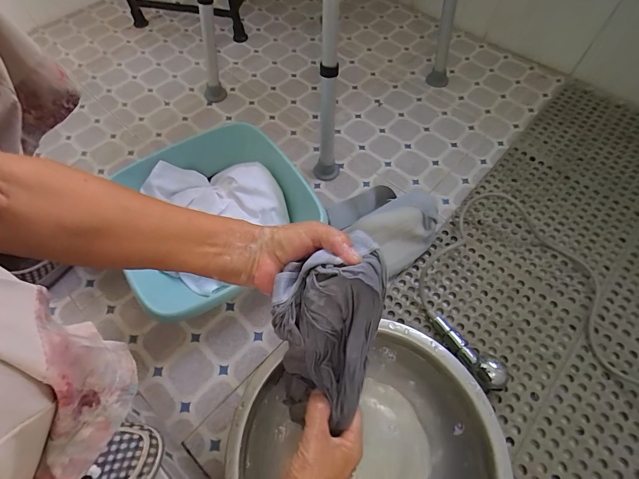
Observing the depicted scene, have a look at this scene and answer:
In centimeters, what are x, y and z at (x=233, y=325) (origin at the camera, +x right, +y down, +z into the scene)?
(-14.8, 14.9, 58.9)

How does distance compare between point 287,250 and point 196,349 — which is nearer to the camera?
point 287,250

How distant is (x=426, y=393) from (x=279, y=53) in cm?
98.2

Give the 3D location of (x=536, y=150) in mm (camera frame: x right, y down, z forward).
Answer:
(491, -201, 784)

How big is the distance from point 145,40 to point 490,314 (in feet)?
3.862

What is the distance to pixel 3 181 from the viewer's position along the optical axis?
0.262m

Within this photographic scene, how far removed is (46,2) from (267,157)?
3.559ft

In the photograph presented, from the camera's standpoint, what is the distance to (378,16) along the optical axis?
1146mm

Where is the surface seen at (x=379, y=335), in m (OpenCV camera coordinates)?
(0.085, 0.137, 0.488)

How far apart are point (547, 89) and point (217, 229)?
39.53 inches

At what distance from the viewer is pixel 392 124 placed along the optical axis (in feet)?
2.768

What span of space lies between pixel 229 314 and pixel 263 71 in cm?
67.6

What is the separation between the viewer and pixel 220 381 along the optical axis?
54.7 cm

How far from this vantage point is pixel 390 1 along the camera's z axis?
3.772 ft

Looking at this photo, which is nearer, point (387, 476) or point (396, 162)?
point (387, 476)

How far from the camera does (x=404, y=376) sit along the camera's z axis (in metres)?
0.478

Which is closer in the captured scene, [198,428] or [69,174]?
[69,174]

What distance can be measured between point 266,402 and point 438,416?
0.231 m

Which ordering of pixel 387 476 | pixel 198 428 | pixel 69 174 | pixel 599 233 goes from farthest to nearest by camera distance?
pixel 599 233 → pixel 198 428 → pixel 387 476 → pixel 69 174

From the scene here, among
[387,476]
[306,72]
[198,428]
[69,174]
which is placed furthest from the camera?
[306,72]

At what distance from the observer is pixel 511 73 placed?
0.945m

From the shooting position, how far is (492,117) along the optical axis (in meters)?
0.861

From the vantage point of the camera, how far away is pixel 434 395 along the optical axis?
46.3cm
